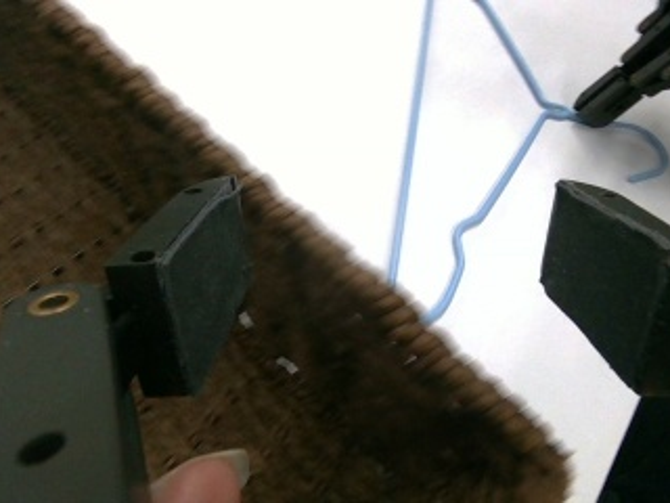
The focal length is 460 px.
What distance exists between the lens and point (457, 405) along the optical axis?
0.10 metres

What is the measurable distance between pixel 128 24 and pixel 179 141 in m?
0.24

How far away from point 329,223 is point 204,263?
16.9 centimetres

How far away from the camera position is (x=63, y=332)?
0.07 m

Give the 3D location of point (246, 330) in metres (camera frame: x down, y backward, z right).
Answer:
(0.036, -0.210, -0.040)

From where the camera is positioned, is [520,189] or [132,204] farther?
[520,189]

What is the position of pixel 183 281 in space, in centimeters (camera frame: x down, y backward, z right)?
(0.5, -8.1, -2.6)

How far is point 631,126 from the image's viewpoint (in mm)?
341

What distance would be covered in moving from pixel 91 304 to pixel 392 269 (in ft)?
0.61

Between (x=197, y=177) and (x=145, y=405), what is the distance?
11.1 centimetres

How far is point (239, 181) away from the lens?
119 mm

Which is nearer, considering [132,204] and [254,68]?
[132,204]

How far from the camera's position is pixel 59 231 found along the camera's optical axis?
230 millimetres

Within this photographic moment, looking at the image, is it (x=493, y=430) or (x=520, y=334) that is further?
(x=520, y=334)

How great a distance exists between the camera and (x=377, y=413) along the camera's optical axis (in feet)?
0.49

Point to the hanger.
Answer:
[409,158]

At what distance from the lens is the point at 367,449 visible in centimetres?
19.0

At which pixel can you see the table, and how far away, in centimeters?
(292,95), 30.3 centimeters

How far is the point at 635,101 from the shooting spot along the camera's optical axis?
0.995 feet
